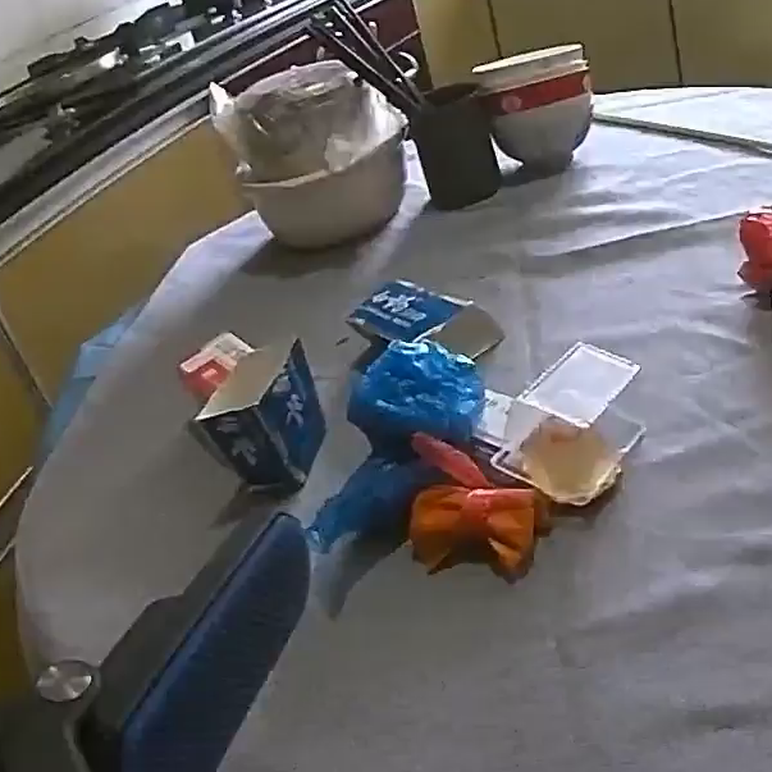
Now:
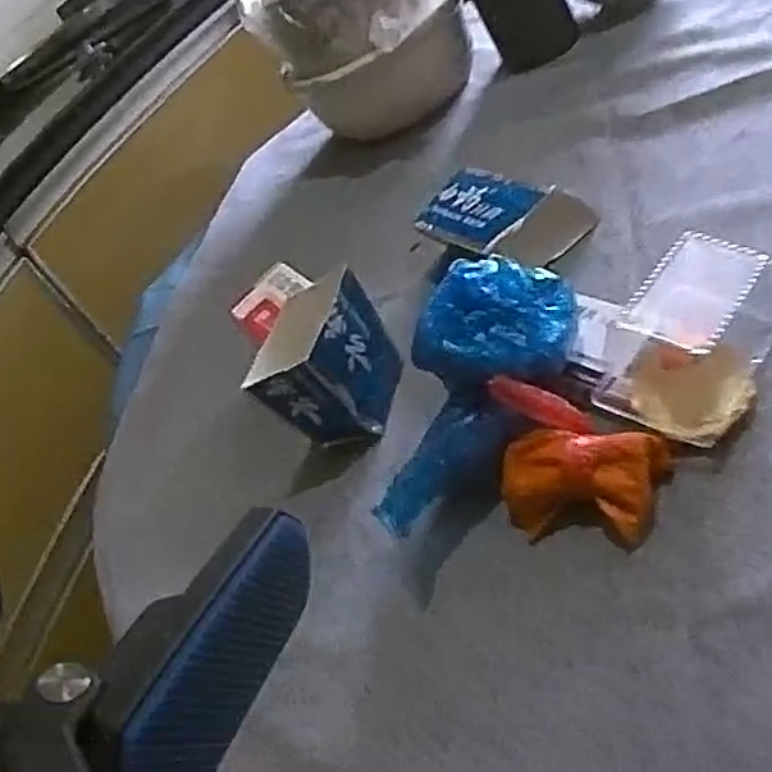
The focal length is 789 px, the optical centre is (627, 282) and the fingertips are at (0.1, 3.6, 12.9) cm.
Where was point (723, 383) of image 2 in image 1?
[597, 462]
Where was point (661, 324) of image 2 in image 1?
[553, 410]
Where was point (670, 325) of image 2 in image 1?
[560, 412]
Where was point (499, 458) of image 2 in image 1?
[409, 504]
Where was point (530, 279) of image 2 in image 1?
[453, 362]
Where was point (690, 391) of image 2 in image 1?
[571, 463]
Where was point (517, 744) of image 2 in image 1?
[404, 726]
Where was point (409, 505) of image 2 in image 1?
[332, 531]
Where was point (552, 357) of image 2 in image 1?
[463, 427]
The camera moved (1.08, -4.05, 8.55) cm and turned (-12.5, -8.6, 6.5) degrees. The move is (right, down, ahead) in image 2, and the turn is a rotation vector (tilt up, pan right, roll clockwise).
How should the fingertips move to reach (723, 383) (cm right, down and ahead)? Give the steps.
In image 1: (597, 462)
Lens distortion: small
Without the rotation = (597, 462) rotated by (12.5, 8.6, -6.5) degrees = (726, 283)
Shift in y = 283 - 383 = -100 px
Pixels from centre = 283 - 282 = 1 px
Depth = (focal length · move down - pixels from centre · move ahead) / shift = (789 · (-4.05) - 1 · 8.55) / (-100) = (-3195.45 - 8.55) / (-100) = -3204 / (-100) = 32.0 cm
Right of the camera = (x - centre x) · depth / focal length = (723 - 627) · 32.0 / 789 = 3.9 cm
Down from the camera = (y - centre y) · depth / focal length = (383 - 282) · 32.0 / 789 = 4.1 cm
From the fingertips = (right, down, depth) - fingertips = (3.9, 4.1, 32.0) - (0.1, 3.6, 12.9) = (3.8, 0.5, 19.1) cm
Would closing now pinch that exact spot? no
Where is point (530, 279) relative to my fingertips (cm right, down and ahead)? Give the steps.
In image 1: (453, 362)
Lens distortion: small
Without the rotation = (453, 362) rotated by (12.5, 8.6, -6.5) degrees = (575, 202)
Shift in y = 202 - 279 = -77 px
Pixels from centre = 202 - 282 = -80 px
Depth = (focal length · move down - pixels from centre · move ahead) / shift = (789 · (-4.05) - (-80) · 8.55) / (-77) = (-3195.45 - (-684)) / (-77) = -2511.45 / (-77) = 32.6 cm
Right of the camera = (x - centre x) · depth / focal length = (530 - 627) · 32.6 / 789 = -4.0 cm
Down from the camera = (y - centre y) · depth / focal length = (279 - 282) · 32.6 / 789 = -0.1 cm
From the fingertips = (right, down, depth) - fingertips = (-4.0, -0.1, 32.6) - (0.1, 3.6, 12.9) = (-4.1, -3.7, 19.7) cm
Would closing now pinch that exact spot? no
